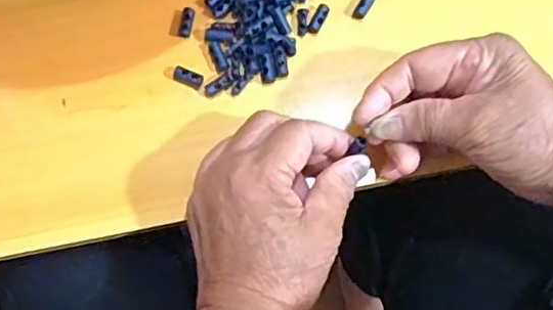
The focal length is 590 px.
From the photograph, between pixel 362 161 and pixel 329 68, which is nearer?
pixel 362 161

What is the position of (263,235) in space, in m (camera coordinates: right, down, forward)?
(-0.007, 0.041, 0.295)

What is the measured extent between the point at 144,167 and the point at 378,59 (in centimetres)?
16.3

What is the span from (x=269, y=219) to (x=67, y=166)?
0.474ft

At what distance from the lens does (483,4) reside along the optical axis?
1.325 ft

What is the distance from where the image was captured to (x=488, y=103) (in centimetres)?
31.6

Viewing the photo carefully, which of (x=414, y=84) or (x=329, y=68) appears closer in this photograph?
(x=414, y=84)

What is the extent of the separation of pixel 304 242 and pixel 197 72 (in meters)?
0.14

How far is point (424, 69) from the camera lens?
327 millimetres

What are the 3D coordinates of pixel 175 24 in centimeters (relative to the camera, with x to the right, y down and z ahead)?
(-6.5, -8.4, 38.6)

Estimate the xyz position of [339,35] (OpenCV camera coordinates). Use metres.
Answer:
(0.040, -0.077, 0.389)

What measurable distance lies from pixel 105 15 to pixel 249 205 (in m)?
0.18

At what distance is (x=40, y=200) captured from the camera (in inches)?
14.13

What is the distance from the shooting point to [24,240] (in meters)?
0.35

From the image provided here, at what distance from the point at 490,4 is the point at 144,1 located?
227 mm

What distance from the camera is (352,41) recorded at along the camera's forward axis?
1.276 ft

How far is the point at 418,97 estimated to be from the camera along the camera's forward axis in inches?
12.96

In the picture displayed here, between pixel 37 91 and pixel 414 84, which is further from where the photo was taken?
pixel 37 91

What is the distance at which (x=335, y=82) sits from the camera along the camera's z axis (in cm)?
38.3

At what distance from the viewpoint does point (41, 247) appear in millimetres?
353

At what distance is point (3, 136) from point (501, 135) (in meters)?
0.29
